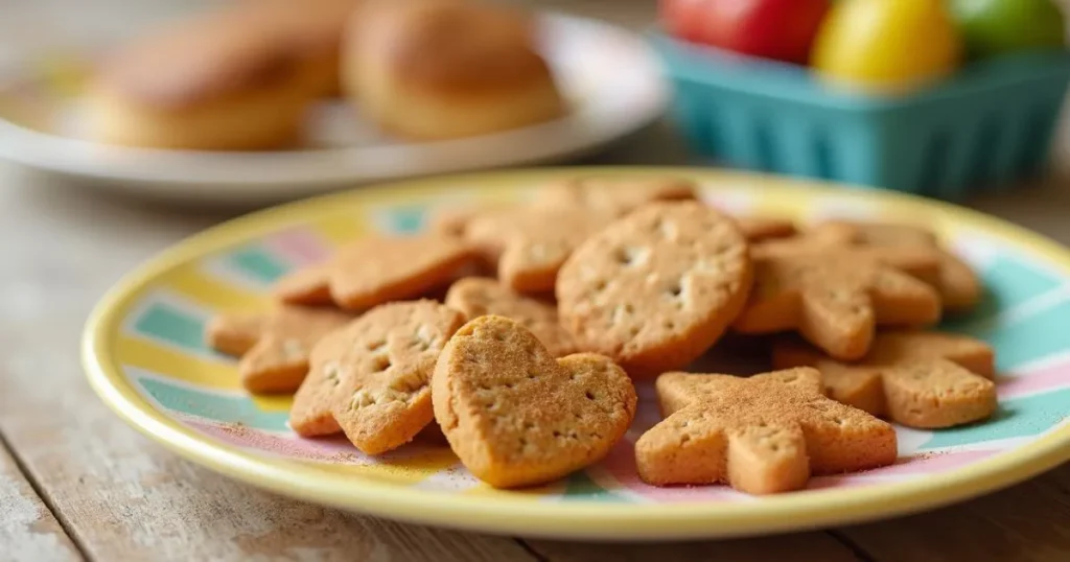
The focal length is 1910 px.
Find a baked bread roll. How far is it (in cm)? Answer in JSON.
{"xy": [202, 88], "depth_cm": 68.2}
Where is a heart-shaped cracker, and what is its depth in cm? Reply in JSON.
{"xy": [526, 403], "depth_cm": 39.9}
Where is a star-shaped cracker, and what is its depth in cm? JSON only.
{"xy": [758, 434], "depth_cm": 39.6}
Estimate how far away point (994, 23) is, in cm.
63.8
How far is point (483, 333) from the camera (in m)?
0.412
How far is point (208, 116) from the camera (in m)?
0.678
